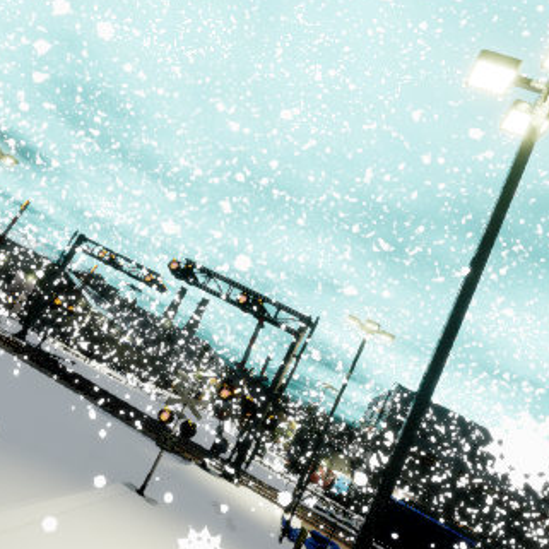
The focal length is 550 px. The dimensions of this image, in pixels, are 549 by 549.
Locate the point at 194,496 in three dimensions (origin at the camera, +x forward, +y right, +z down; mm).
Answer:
(17723, -2691, 7040)

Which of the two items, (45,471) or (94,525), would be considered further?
(45,471)

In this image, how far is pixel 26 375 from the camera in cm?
2453

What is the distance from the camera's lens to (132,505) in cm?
1247

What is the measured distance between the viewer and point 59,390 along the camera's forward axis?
84.2ft

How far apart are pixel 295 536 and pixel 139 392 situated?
139 ft

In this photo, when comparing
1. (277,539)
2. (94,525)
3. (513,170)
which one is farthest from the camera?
(277,539)

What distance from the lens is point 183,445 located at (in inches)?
1196

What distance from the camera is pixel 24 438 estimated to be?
13.7 metres

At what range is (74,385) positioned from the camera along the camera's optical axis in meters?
29.3

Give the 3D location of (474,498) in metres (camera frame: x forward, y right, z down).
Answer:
(65.75, 21.21, 24.38)

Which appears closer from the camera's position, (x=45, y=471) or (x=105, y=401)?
(x=45, y=471)

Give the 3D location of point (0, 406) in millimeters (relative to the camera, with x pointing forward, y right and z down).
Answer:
(15623, -8224, 3938)

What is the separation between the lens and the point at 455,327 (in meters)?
8.31

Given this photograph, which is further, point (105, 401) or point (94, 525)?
point (105, 401)

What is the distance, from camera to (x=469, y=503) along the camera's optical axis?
6561 centimetres

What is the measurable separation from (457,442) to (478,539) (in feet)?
102

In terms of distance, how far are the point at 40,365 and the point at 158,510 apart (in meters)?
19.2

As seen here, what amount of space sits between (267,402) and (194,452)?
19.6ft

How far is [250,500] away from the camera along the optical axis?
24.4m

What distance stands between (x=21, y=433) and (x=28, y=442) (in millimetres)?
574

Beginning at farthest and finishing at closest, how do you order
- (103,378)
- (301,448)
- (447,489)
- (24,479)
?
(301,448)
(447,489)
(103,378)
(24,479)

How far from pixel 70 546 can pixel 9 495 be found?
2.08 meters
